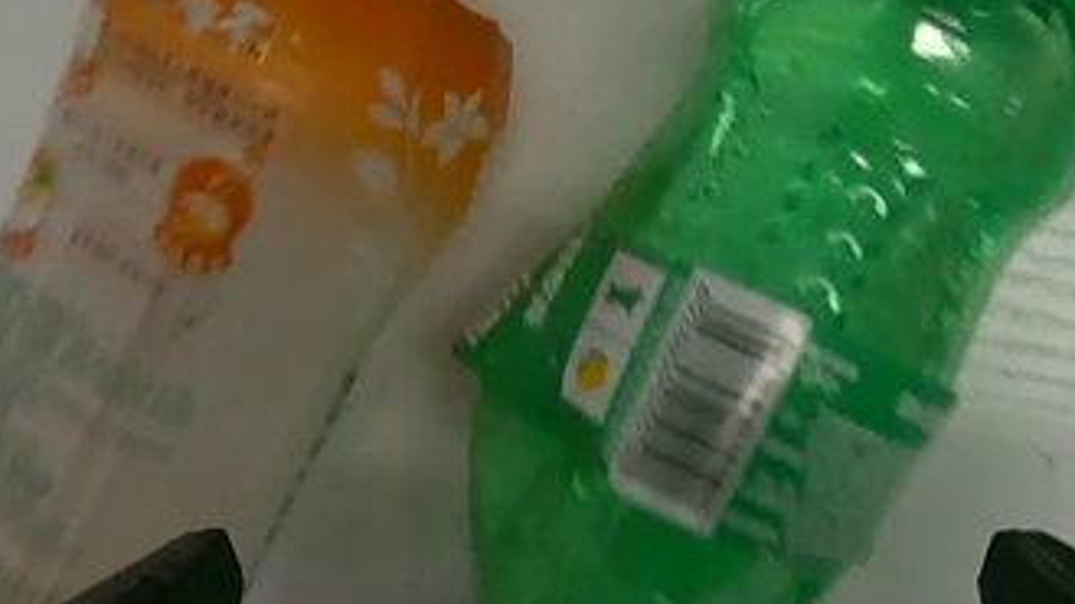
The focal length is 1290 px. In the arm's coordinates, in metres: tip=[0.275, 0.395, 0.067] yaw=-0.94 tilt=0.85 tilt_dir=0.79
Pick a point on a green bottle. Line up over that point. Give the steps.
Green bottle: pixel (720, 370)
Where the gripper would land: (636, 538)
Offset right in the image ≈ 0.012 m
Offset up in the image ≈ 0.021 m
Image right, in the arm's axes = (cos(yaw), sin(yaw)) = (cos(-0.94), sin(-0.94)) = (0.590, -0.808)
Image up, in the arm's axes = (-sin(yaw), cos(yaw)) = (0.808, 0.590)
Move = offset right · image right + offset up · image up = 0.012 · (0.590, -0.808) + 0.021 · (0.808, 0.590) = (0.024, 0.003) m
Goal = tip + move = (0.275, 0.395) + (0.024, 0.003) = (0.299, 0.398) m
Distance to move = √(0.024² + 0.003²) = 0.024 m
Already lined up (within 0.02 m)? 0.024 ≥ 0.02, so no
